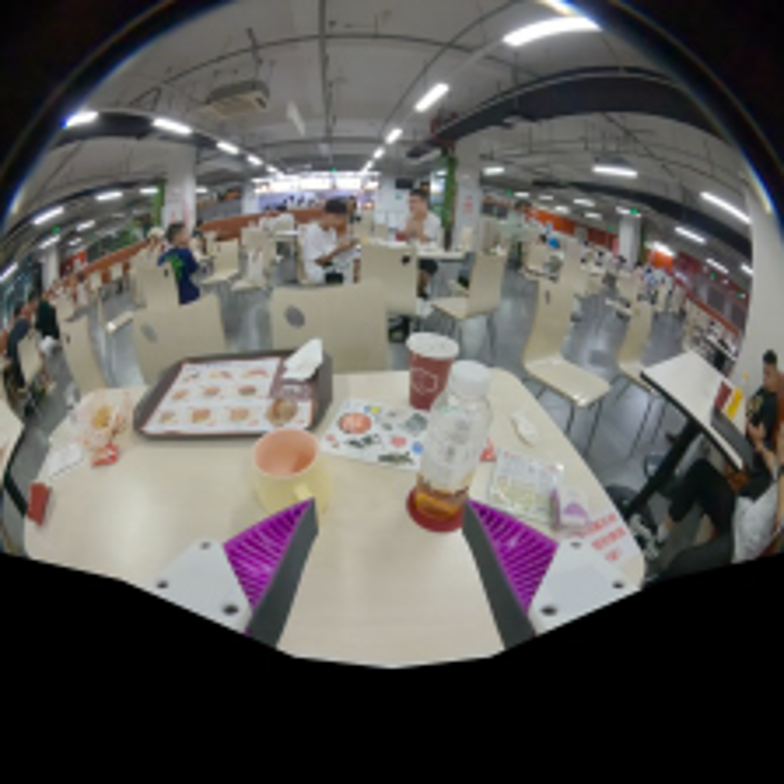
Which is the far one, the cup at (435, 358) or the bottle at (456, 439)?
The cup is the more distant one.

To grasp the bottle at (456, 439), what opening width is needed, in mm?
That'd be about 57 millimetres.

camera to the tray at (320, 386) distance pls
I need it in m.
I'd estimate 0.564 metres.

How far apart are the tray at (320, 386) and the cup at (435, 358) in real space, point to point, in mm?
~221 millimetres

